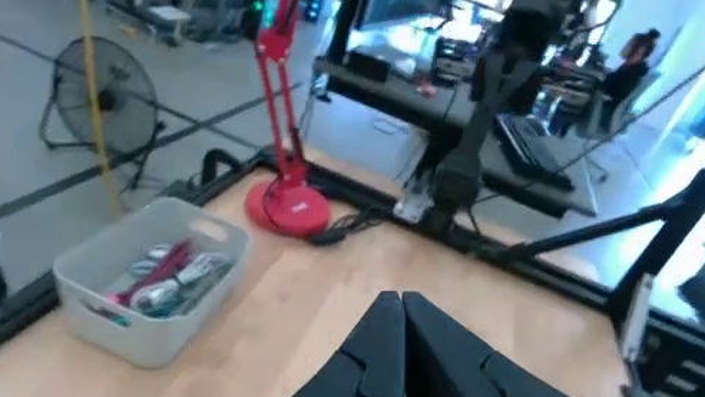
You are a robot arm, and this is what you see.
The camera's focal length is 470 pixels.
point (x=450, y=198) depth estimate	83.2 centimeters
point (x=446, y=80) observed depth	56.3 centimeters
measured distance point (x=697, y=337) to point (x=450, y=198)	52.7 centimeters
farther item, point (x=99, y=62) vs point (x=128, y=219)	Point (x=99, y=62)
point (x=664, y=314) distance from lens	86.8 centimeters
